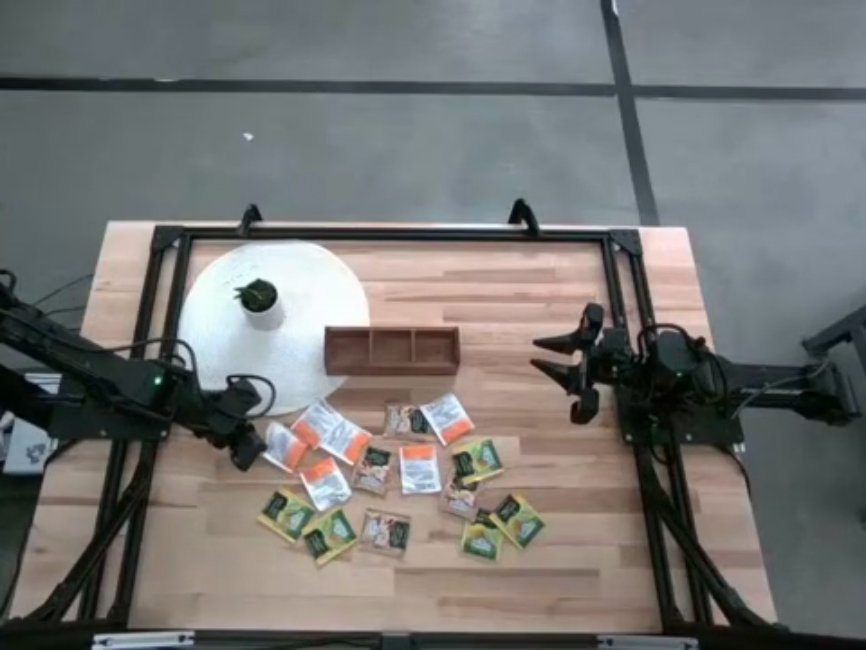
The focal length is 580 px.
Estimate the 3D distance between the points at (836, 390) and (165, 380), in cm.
98.8
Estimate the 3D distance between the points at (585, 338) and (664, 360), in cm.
12.7
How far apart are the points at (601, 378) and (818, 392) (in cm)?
31.7
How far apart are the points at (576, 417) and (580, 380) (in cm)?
5.7
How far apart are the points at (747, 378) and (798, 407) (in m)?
0.143
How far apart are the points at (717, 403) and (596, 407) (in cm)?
25.2
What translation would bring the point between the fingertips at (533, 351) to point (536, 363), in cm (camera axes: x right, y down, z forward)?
0.3, 1.9, -1.1
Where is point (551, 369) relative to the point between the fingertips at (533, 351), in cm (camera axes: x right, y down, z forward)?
2.2, 2.7, -2.0
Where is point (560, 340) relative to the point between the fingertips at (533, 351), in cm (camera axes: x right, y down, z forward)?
4.1, -1.7, -0.4
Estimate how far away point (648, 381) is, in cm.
85.4
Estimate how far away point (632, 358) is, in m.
0.861
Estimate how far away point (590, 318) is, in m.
0.892
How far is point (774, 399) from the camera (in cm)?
90.1
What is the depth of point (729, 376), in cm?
85.2
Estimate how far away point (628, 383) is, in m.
0.862
